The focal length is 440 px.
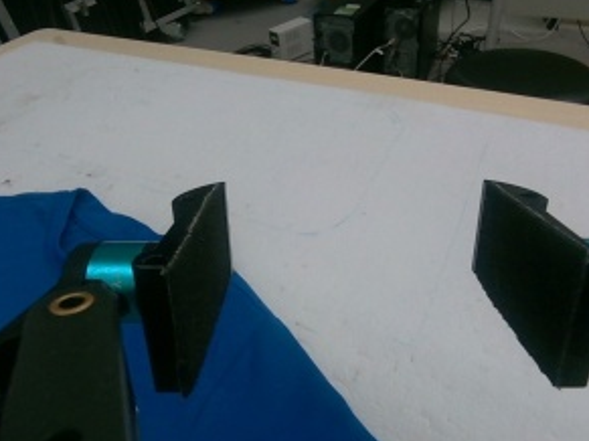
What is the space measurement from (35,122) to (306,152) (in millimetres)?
305

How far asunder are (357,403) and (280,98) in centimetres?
32.1

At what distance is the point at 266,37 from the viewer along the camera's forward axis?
2.33 m

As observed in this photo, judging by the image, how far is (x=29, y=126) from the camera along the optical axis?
1.527 feet

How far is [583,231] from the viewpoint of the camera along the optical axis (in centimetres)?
27.6

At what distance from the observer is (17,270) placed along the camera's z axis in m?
0.31

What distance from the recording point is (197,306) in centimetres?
8.4

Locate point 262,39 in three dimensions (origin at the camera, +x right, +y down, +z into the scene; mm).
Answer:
(-167, -951, 2301)

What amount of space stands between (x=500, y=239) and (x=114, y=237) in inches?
11.33

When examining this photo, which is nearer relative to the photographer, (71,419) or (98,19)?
(71,419)

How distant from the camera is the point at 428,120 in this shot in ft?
1.28

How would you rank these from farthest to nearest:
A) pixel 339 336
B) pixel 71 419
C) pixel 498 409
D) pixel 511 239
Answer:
1. pixel 339 336
2. pixel 498 409
3. pixel 511 239
4. pixel 71 419

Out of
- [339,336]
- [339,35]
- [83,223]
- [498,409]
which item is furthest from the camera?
[339,35]

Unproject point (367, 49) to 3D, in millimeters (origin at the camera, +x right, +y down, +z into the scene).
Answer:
(277, -646, 1643)

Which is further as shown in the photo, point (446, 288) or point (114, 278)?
point (446, 288)

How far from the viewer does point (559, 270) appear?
2.95 inches

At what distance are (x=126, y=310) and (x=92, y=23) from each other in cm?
232.7

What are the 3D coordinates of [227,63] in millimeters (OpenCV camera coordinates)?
(-80, -189, 530)

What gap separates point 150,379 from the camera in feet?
0.77

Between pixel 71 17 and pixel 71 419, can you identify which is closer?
pixel 71 419

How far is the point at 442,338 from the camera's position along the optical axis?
9.20 inches

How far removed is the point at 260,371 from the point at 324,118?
25.7cm

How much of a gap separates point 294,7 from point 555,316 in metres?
2.87
